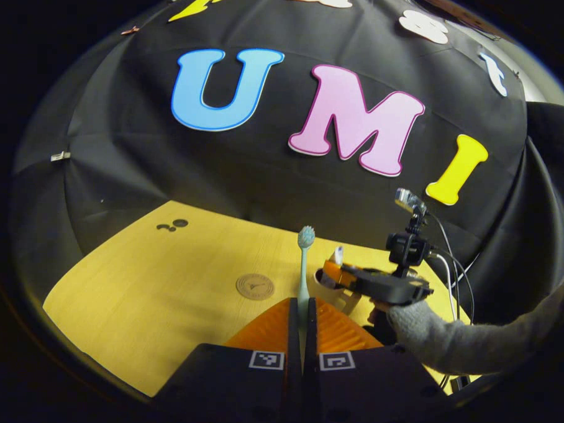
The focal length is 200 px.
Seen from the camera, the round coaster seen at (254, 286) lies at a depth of 17.5 inches.
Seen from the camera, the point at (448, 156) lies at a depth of 18.8 inches.
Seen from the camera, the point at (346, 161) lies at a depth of 21.4 inches.
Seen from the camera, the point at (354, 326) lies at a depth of 3.7 inches.
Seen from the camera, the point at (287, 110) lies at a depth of 18.7 inches.
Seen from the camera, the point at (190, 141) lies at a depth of 21.6 inches.
